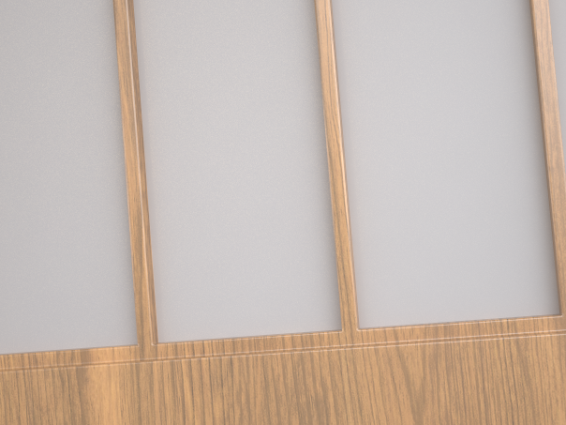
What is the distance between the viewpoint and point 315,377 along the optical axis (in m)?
0.51

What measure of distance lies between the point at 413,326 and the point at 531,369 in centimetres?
7

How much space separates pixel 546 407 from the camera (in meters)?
0.48

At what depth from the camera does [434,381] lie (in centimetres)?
49

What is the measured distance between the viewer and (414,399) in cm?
49

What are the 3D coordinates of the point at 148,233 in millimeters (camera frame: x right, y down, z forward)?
(-88, 14, 550)

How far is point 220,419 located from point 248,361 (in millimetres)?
41

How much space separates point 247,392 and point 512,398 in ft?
0.52

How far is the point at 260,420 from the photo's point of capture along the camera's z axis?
1.68ft

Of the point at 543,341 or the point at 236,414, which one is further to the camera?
the point at 236,414

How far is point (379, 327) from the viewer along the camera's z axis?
0.51 m

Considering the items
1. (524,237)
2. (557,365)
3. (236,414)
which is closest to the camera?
(557,365)

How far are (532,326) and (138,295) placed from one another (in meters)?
0.25

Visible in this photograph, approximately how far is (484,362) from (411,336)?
5 centimetres

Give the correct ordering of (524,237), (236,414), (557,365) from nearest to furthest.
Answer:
(557,365), (236,414), (524,237)

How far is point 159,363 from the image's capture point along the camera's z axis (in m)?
0.53

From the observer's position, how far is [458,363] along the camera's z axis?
0.49 meters

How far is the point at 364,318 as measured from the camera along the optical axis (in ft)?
12.5

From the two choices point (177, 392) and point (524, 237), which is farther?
point (524, 237)

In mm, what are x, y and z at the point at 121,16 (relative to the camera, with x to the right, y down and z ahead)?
(-106, -128, 551)

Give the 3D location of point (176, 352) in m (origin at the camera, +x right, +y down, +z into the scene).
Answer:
(-0.07, 0.09, 0.53)

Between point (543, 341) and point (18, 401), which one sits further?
point (18, 401)

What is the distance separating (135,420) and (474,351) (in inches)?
8.5
